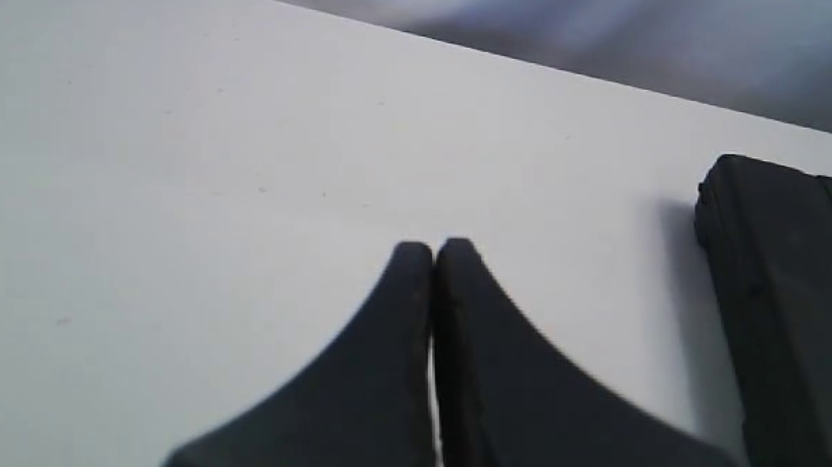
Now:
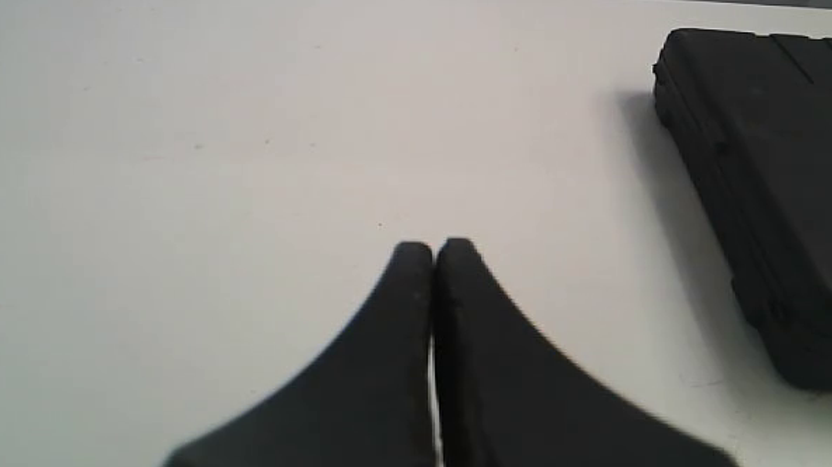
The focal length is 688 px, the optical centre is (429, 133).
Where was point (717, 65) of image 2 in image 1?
[762, 201]
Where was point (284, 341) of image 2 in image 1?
hidden
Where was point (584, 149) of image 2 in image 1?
[619, 255]
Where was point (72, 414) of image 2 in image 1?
[119, 437]
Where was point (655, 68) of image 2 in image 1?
[701, 186]
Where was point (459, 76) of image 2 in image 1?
[510, 157]
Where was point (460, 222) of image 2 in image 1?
hidden
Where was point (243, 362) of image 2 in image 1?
hidden
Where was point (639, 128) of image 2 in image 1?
[675, 243]
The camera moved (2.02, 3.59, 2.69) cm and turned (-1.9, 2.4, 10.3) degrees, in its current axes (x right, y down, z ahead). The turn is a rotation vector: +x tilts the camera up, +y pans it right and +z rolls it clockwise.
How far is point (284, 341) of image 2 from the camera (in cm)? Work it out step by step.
In image 1: hidden, so can't triangulate
Depth: about 32.4 cm
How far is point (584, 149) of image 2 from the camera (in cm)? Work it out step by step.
In image 1: (619, 255)
Lens distortion: small
With the camera's turn undone = (619, 255) rotated by (1.9, -2.4, -10.3) degrees = (604, 198)
Parallax in y = 198 - 149 = 49 px
Pixels from centre = 198 - 133 = 65 px
Depth = (focal length * move down - pixels from centre * move ahead) / parallax = (688 * 3.59 - 65 * 2.69) / 49 = (2469.92 - 174.85) / 49 = 2295.07 / 49 = 46.8 cm
